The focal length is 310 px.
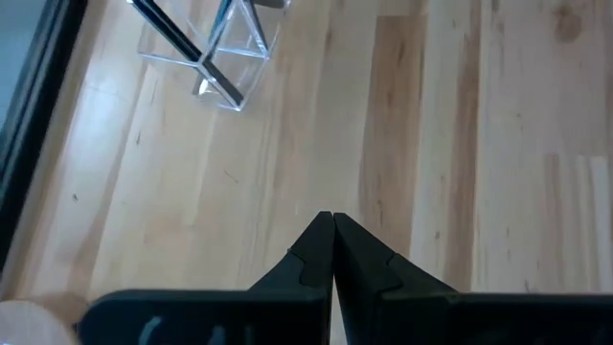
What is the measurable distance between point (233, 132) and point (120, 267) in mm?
153

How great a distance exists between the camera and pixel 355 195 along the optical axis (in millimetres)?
247

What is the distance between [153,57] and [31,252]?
218 mm

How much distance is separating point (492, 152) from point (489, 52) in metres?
0.09

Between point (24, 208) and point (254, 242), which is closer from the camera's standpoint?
point (254, 242)

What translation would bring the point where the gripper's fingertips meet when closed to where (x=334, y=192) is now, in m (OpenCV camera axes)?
(0.011, -0.006, 0.141)

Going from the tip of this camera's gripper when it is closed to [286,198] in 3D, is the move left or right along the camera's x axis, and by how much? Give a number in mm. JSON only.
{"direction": "left", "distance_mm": 28}

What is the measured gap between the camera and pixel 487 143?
0.783ft

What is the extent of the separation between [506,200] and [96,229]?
34.4cm

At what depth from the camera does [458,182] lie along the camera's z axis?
236 millimetres

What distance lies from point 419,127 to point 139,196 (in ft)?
0.82

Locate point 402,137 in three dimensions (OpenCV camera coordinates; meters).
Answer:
(0.076, -0.031, 0.251)

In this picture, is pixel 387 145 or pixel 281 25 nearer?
pixel 387 145

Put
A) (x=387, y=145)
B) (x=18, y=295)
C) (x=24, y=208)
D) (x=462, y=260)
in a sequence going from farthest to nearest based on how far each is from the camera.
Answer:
(x=24, y=208) → (x=18, y=295) → (x=387, y=145) → (x=462, y=260)

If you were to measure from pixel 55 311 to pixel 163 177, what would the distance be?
5.13 inches

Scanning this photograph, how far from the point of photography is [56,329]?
23.2cm

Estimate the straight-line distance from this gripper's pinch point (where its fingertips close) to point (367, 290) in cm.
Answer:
4.3

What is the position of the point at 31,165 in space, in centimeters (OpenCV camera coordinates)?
(-27.4, -1.0, 30.3)

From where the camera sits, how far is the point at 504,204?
227mm

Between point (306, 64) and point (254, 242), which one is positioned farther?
point (306, 64)

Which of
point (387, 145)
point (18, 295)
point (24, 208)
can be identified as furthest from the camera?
point (24, 208)

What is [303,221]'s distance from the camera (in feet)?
0.82

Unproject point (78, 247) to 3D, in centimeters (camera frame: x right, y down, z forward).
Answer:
(-20.9, 6.6, 27.9)

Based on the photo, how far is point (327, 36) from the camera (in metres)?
0.28

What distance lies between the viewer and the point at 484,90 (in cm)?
24.8

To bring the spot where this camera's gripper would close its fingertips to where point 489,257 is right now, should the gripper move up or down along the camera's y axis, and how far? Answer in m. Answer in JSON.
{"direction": "down", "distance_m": 0.040}

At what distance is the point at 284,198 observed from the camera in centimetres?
25.6
